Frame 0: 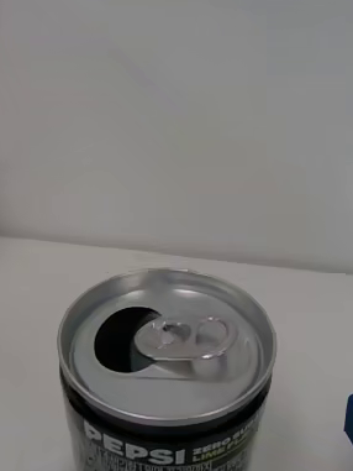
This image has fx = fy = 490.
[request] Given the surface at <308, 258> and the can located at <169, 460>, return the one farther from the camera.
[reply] The surface at <308, 258>.
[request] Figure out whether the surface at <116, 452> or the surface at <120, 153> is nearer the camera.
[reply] The surface at <116, 452>.
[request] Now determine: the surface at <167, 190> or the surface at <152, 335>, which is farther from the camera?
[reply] The surface at <167, 190>.
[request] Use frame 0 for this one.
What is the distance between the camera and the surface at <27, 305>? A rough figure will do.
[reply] 28 cm.
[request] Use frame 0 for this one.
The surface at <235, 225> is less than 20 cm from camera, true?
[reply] No.
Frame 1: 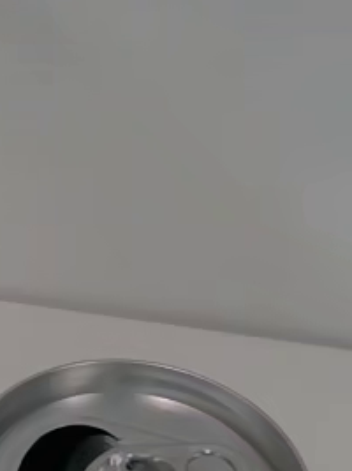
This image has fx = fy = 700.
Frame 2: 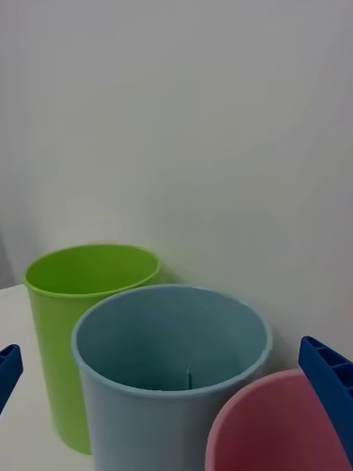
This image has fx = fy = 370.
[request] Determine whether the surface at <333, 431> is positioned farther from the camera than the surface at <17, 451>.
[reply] No.
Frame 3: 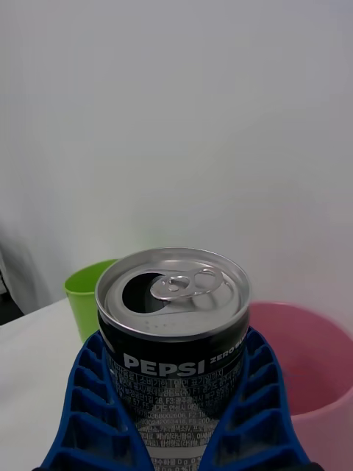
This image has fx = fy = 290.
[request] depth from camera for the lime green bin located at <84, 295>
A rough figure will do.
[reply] 47 cm.
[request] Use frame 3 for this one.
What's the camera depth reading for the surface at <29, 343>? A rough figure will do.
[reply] 77 cm.
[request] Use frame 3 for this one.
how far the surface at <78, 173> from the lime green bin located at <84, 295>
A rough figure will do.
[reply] 39 cm.
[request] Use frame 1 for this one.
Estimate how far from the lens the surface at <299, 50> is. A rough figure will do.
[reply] 26 cm.
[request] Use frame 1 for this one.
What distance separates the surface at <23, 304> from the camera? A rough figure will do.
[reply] 30 cm.
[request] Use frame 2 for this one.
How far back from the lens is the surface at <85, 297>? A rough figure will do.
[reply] 36 cm.
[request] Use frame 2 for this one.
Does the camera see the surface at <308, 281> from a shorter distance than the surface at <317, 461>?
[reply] No.
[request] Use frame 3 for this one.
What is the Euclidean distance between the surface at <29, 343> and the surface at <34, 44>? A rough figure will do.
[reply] 77 cm.
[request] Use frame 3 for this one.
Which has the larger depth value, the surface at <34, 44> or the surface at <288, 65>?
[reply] The surface at <34, 44>.
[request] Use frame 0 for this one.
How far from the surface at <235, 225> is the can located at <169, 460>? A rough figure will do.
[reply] 23 cm.
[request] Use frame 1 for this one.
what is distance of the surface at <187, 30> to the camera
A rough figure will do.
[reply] 26 cm.
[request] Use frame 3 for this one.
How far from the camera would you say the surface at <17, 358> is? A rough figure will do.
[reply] 71 cm.
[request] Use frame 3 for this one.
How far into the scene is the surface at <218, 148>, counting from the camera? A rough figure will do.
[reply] 38 cm.
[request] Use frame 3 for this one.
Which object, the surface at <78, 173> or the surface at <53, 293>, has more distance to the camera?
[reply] The surface at <53, 293>.
